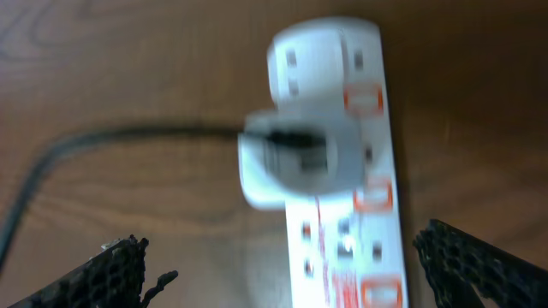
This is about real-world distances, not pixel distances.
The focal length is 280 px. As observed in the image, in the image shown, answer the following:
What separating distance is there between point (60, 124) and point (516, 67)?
0.416 metres

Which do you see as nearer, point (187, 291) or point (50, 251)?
point (187, 291)

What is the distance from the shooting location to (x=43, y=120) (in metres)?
0.335

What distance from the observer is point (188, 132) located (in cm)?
24.1

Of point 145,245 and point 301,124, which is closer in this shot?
point 301,124

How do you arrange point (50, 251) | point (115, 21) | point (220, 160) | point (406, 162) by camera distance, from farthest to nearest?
point (50, 251) → point (115, 21) → point (220, 160) → point (406, 162)

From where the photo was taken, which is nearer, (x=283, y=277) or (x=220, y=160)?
(x=283, y=277)

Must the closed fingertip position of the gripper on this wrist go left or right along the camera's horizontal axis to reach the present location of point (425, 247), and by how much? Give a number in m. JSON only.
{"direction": "right", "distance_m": 0.047}

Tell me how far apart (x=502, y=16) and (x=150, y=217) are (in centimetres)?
29.4

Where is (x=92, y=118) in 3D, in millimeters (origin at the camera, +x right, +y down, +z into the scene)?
(-193, -37, 296)

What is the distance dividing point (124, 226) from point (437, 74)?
289 millimetres

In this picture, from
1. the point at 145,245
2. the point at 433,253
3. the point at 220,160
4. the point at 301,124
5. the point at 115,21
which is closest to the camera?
the point at 433,253

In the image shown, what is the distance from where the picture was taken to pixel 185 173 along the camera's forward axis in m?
0.240

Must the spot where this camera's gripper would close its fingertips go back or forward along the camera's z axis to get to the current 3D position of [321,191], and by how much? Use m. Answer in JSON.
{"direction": "forward", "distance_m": 0.037}

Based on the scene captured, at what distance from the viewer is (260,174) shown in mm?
144

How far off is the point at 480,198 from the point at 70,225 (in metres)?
0.375

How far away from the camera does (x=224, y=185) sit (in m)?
0.223

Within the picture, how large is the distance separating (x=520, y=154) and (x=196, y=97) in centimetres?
22.4

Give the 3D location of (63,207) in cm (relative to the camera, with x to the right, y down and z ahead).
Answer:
(-23.4, 6.2, 31.1)

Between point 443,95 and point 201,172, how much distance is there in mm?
183

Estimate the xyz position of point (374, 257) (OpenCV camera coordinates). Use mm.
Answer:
(57, 57, 152)

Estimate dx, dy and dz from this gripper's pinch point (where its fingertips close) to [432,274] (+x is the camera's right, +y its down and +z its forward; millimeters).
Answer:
(45, -1, -18)

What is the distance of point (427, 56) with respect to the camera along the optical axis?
0.551 feet

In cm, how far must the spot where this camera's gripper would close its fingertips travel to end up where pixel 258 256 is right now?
12.2

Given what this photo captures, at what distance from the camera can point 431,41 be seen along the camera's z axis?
167 millimetres

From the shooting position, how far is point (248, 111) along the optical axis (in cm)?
21.7

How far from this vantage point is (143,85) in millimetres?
267
